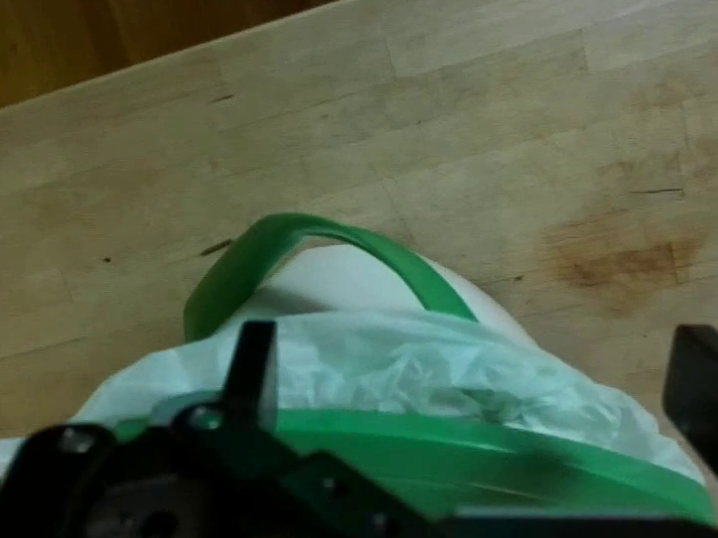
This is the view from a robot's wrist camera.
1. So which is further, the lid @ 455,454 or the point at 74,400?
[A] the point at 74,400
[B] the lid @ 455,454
[A]
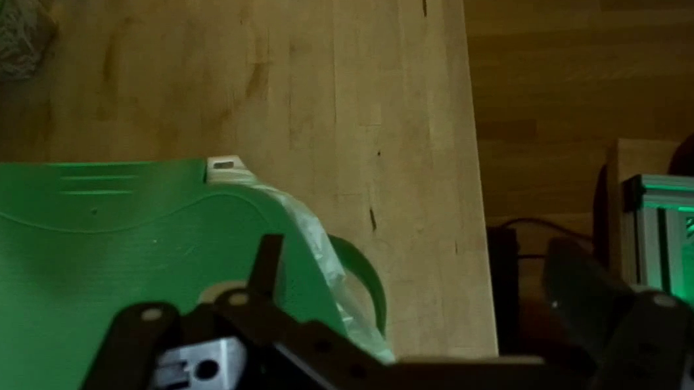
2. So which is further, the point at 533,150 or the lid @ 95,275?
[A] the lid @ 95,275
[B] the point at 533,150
[B]
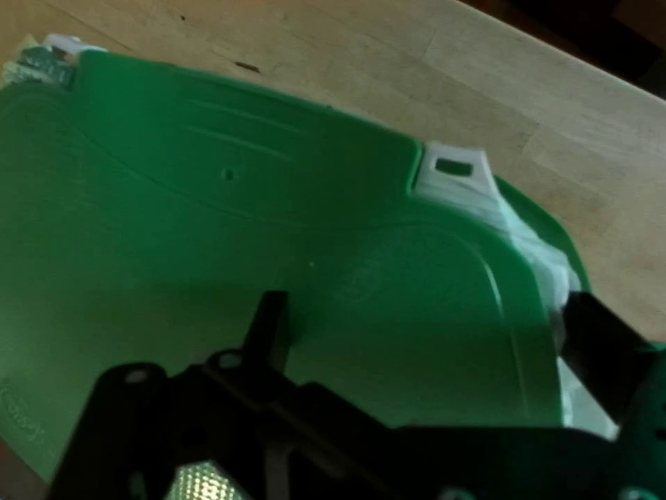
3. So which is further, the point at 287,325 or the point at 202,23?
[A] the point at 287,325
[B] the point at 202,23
[B]
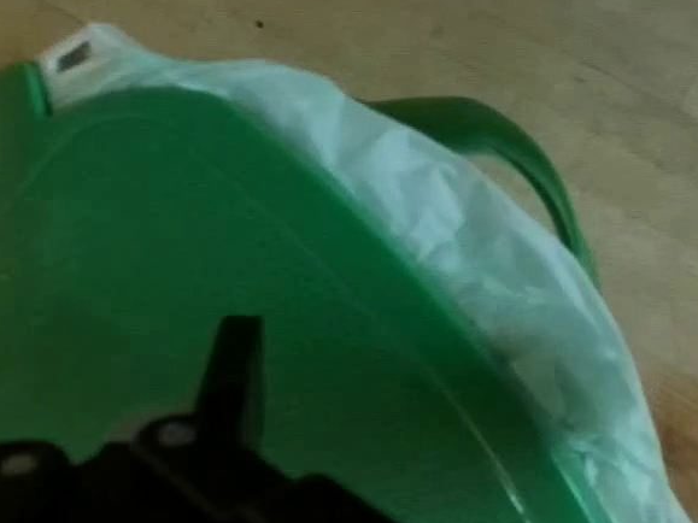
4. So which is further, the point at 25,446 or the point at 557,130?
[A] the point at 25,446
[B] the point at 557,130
[B]
